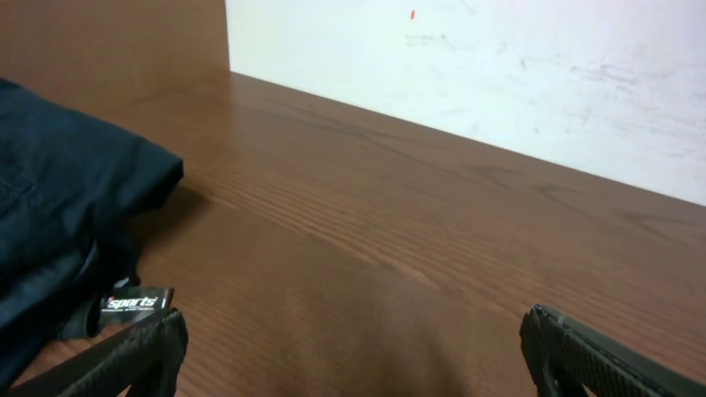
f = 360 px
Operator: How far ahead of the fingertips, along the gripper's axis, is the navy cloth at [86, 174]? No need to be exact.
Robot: About 17cm.
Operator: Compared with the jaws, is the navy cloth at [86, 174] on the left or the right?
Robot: Left.
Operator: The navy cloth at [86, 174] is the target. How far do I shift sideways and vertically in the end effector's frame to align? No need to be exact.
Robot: Left 20cm / down 3cm.
